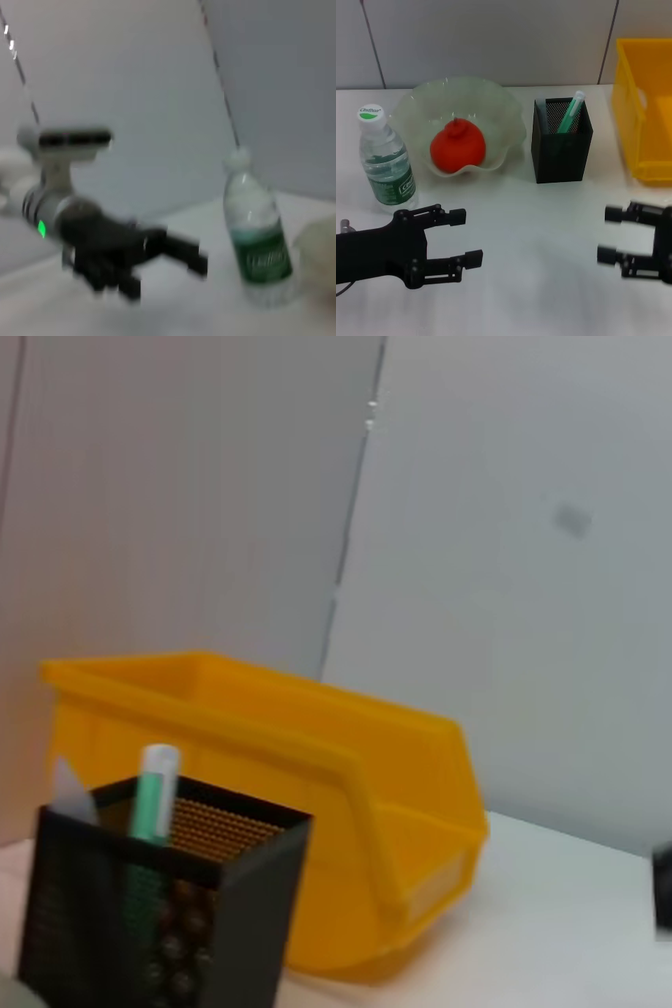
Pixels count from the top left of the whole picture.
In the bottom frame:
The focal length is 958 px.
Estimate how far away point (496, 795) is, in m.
0.88
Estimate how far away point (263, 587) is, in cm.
76.0
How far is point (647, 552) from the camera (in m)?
0.83
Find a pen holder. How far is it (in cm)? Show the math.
Pixel: (152, 944)
Endpoints: (25, 899), (284, 953)
Size in the image = √((284 − 25)² + (953 − 899)²) = 265 px
Physical size ≈ 9.8 cm
Depth = focal length × physical size ÷ size in the image = 958 × 9.8 ÷ 265 = 35.4 cm
